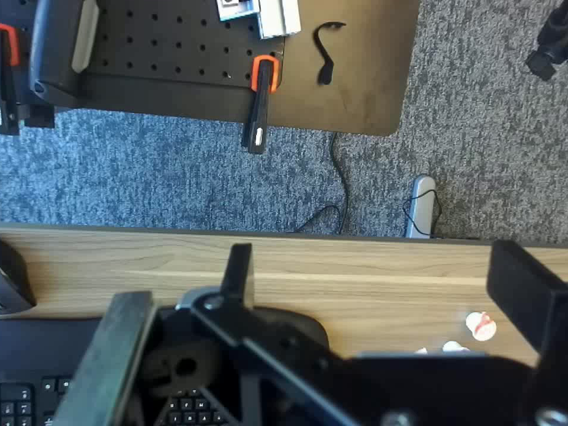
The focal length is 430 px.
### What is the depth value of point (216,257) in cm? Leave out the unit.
56.2

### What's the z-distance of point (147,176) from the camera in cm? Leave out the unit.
125.2

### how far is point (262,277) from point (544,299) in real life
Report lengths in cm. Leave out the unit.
47.0

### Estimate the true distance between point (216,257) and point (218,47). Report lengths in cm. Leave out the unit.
25.3

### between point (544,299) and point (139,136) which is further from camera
point (139,136)

